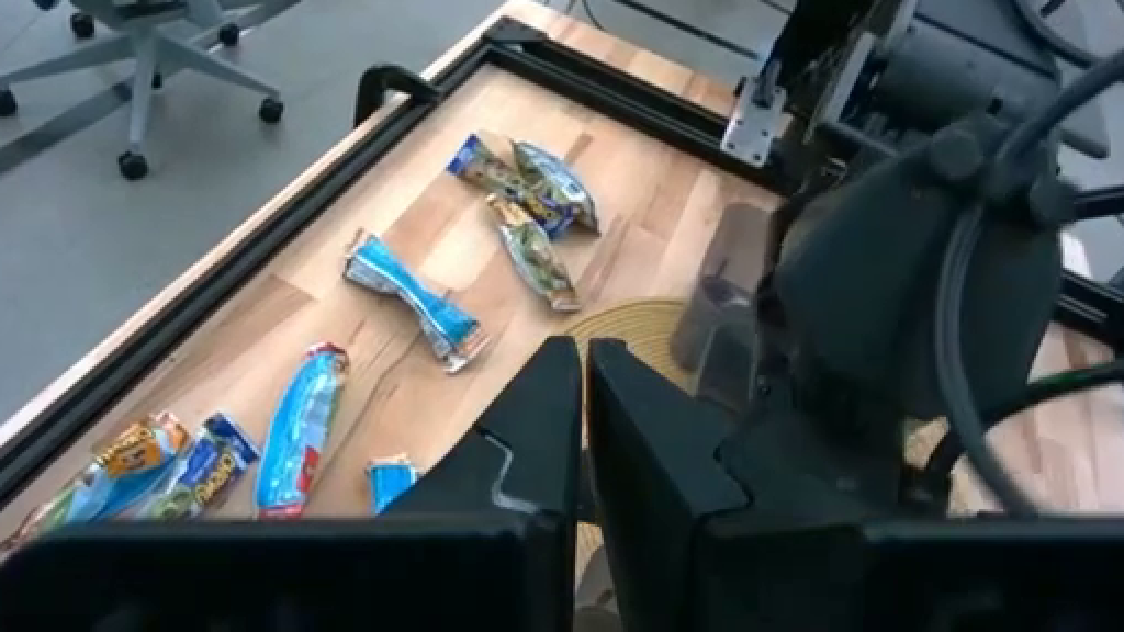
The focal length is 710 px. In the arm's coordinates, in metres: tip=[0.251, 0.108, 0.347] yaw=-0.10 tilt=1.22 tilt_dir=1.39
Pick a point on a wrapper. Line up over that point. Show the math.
Wrapper: pixel (299, 426)
Going straight down, the gripper lands: below the image
Offset right in the image ~ -0.084 m
Offset up in the image ~ 0.188 m
Image right, in the arm's axes = (cos(yaw), sin(yaw)) = (cos(-0.10), sin(-0.10)) = (0.995, -0.100)
Image up, in the arm's axes = (-sin(yaw), cos(yaw)) = (0.100, 0.995)
Move = offset right * image right + offset up * image up = -0.084 * (0.995, -0.100) + 0.188 * (0.100, 0.995) = (-0.065, 0.195) m
Goal = tip + move = (0.251, 0.108) + (-0.065, 0.195) = (0.186, 0.303) m
Distance to move = sqrt((-0.065)**2 + 0.195**2) = 0.206 m
Lined up to begin with (within 0.02 m)? 0.206 >= 0.02, so no
